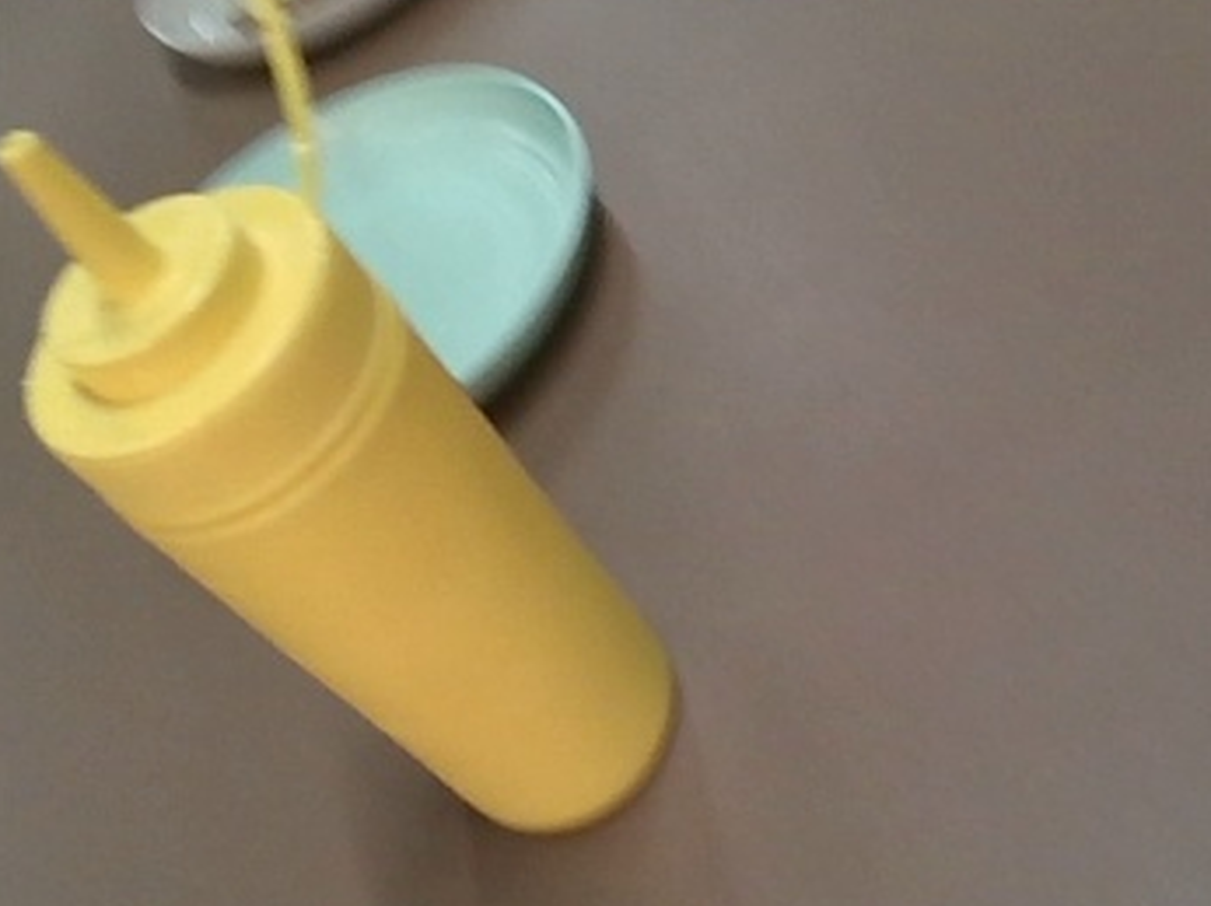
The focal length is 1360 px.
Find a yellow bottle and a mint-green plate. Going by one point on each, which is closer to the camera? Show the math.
Yellow bottle: at (229, 376), depth: about 21.3 cm
Mint-green plate: at (453, 159), depth: about 51.0 cm
Depths: 21.3 < 51.0
Closer: yellow bottle
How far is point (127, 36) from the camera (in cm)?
72.8
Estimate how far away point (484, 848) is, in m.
0.342
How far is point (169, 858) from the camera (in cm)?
38.1
